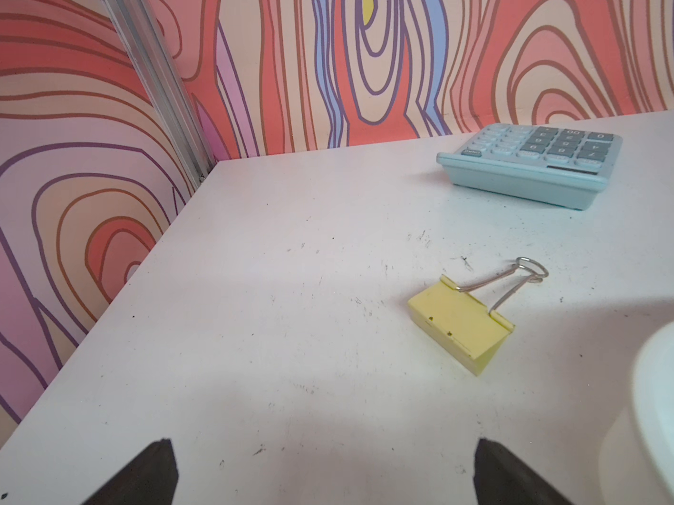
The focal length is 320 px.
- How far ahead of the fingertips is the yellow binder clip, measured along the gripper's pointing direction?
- 86 millimeters.
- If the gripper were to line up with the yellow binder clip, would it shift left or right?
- Right.
